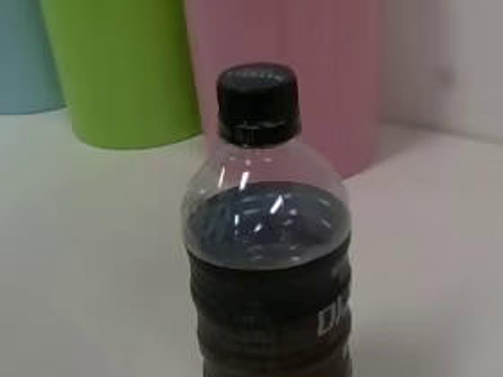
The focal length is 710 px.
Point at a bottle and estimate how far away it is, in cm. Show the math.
Pixel: (268, 291)
Edge pixels: (189, 270), (351, 270)
Apparent size = 351 - 189 = 162 px
Actual size ≈ 6.5 cm
Depth = focal length × actual size / apparent size = 710 × 6.5 / 162 = 28.5 cm
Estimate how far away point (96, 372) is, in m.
0.39
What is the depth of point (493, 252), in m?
0.46
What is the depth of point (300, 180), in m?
0.27
